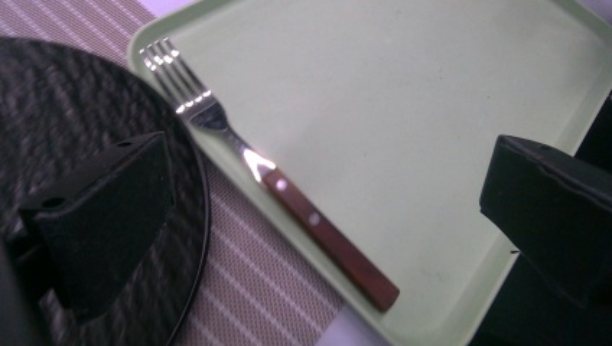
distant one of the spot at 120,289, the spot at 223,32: The spot at 223,32.
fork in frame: Yes.
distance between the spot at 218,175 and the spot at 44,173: 88 mm.
